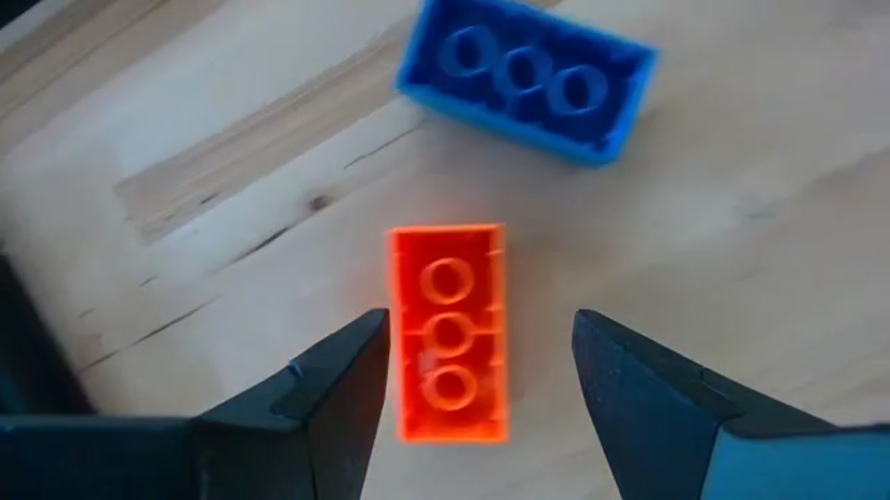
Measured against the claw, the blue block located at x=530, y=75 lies right.
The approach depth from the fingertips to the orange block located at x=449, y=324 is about 2.0 cm.
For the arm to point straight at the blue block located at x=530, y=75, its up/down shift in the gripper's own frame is 6.0 cm up.
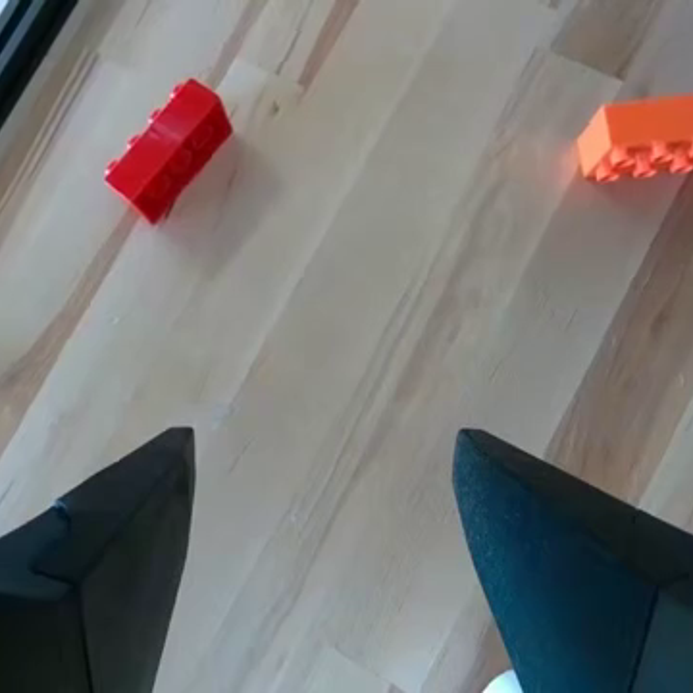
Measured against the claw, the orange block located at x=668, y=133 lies right.
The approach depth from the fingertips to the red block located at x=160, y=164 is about 19.8 cm.
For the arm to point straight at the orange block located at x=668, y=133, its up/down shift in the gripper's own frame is 5.3 cm up.
